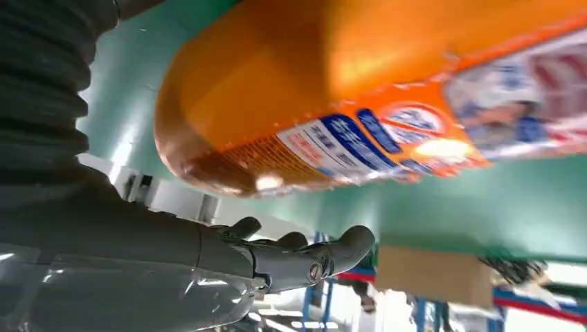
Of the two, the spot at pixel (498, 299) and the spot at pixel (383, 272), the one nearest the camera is the spot at pixel (383, 272).
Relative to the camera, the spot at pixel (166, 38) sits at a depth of 6 inches.
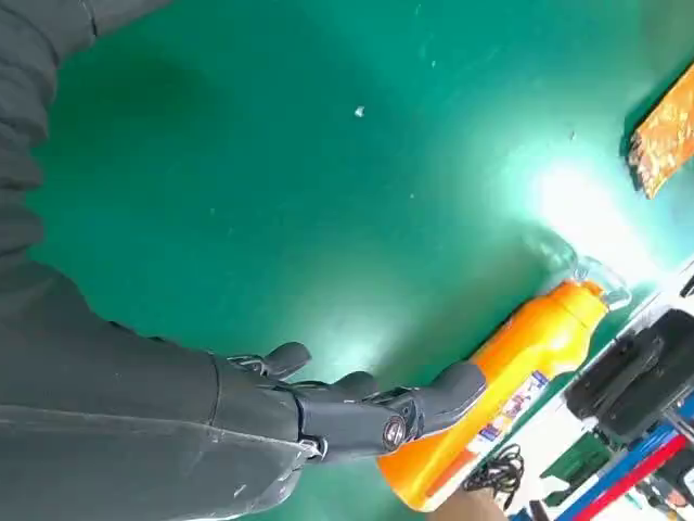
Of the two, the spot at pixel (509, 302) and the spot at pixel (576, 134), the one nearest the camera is the spot at pixel (576, 134).
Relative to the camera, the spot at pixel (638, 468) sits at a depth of 80 inches.
